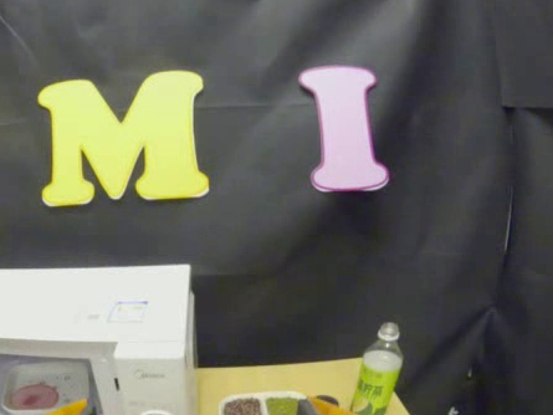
Given the spot at pixel [1, 342] and the spot at pixel [71, 178], return the one farther from the camera.
Answer: the spot at pixel [71, 178]
What is the distance between the camera and the spot at pixel [87, 42] (meters)?
Answer: 0.727 meters
Which one is less deep in the scene, the spot at pixel [300, 91] or the spot at pixel [30, 271]?
Answer: the spot at pixel [30, 271]
Checking: how far is the spot at pixel [461, 300] from my camera right now (meters)?
Answer: 0.937 meters
Give me the range from the camera to the spot at pixel [341, 373]. I need it in meters.
Answer: 0.733 meters
